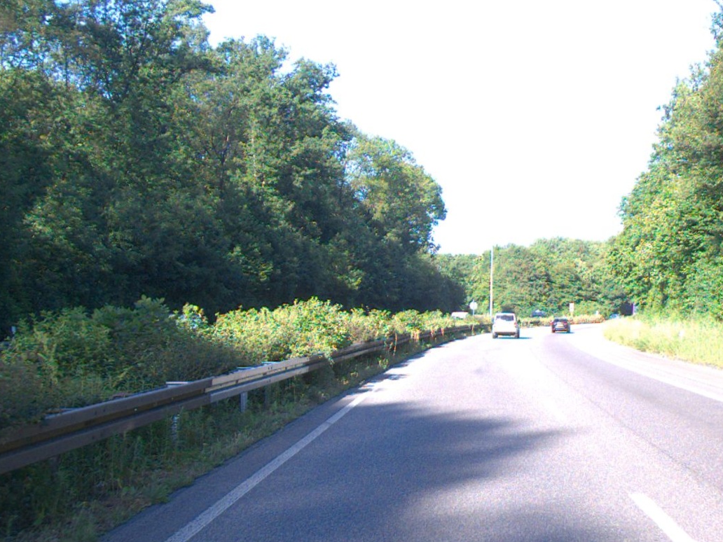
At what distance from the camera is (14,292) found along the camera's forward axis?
53.8 metres

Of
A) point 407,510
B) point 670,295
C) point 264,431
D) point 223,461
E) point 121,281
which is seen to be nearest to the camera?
point 407,510

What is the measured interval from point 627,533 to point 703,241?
188 feet

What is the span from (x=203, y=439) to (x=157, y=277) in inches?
2286

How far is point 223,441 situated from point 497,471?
3.32 metres

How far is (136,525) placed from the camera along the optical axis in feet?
27.5

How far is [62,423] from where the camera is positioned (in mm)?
8675

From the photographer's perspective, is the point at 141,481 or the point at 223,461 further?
the point at 223,461

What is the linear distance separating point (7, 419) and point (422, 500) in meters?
3.51

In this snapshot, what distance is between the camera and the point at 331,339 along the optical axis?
24.6 metres

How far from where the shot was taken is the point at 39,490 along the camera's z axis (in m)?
8.36

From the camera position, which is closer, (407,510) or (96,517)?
(96,517)

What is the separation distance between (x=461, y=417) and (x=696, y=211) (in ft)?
162

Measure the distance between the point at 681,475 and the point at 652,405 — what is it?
30.2 ft

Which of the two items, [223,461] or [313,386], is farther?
[313,386]

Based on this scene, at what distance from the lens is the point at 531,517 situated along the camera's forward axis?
8598 mm

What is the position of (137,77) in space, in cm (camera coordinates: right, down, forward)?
(-1560, -1296, 8236)

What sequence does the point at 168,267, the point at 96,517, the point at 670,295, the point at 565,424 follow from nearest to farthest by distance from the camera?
the point at 96,517 → the point at 565,424 → the point at 168,267 → the point at 670,295

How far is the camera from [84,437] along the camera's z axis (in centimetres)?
917

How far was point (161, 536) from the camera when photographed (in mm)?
7995

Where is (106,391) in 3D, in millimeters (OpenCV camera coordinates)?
(-2501, 1131, 11458)

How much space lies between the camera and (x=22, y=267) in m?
51.7

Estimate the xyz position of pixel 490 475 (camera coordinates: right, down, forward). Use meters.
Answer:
(1.25, 1.89, 10.86)
